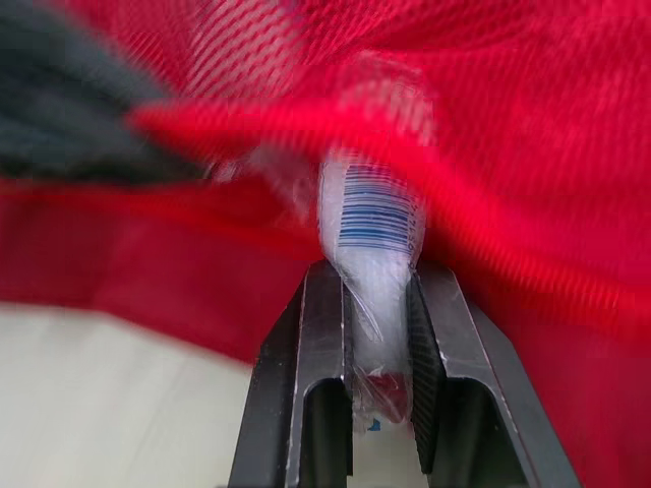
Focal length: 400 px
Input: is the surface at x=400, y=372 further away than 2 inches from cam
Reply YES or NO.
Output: YES
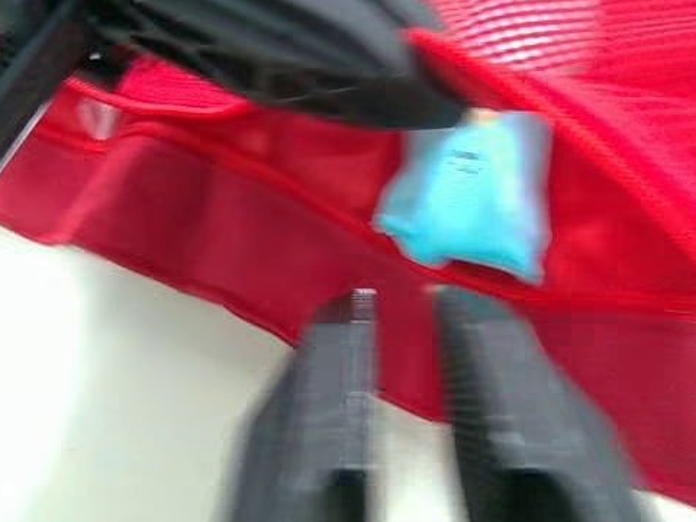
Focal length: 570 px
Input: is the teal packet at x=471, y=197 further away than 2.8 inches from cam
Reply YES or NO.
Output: YES
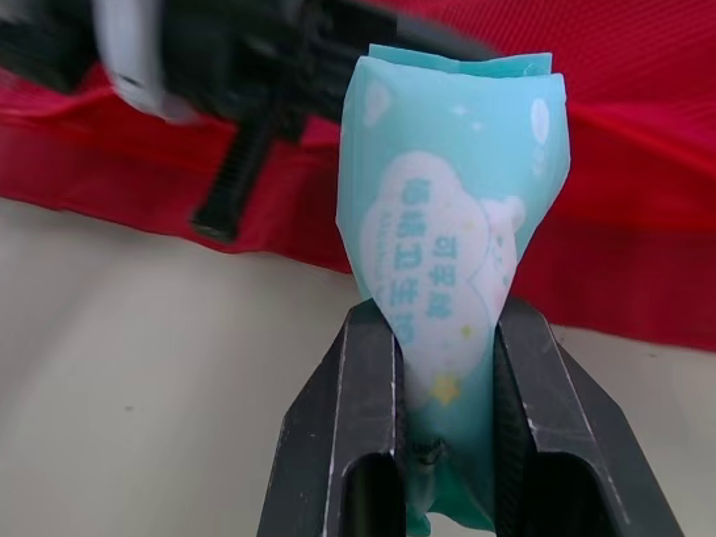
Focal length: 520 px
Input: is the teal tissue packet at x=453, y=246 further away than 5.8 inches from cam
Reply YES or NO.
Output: NO
